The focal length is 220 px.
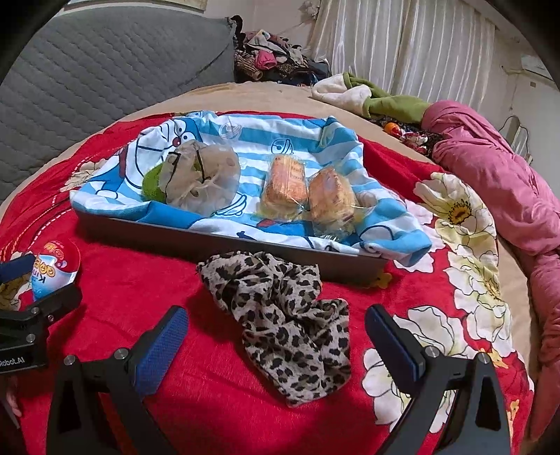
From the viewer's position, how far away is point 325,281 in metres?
0.16

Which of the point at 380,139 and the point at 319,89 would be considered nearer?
the point at 380,139

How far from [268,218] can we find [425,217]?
206mm

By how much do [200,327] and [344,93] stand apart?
3.249 feet

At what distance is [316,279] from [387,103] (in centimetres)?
82.3

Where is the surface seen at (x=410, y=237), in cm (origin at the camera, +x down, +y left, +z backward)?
(-0.5, -9.3, -13.0)

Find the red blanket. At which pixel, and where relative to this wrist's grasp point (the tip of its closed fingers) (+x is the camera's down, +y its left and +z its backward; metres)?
(139, 290), offset (-0.002, 0.106, -0.007)

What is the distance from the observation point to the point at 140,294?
5.27 inches

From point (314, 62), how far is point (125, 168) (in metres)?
2.34

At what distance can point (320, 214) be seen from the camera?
184 millimetres

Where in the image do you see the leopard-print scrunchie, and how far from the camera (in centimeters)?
(280, 315), 10.5 centimeters

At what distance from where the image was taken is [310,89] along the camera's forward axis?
1132 millimetres

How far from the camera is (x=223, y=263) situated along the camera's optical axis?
101 millimetres

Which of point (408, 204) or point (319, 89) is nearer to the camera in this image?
point (408, 204)

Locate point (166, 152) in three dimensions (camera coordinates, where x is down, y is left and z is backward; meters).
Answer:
(-0.141, 0.171, -0.275)

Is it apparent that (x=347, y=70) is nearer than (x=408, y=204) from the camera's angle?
No

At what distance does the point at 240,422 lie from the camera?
0.08 m

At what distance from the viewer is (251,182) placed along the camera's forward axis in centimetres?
24.7

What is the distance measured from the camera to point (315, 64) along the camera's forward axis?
5.188 feet
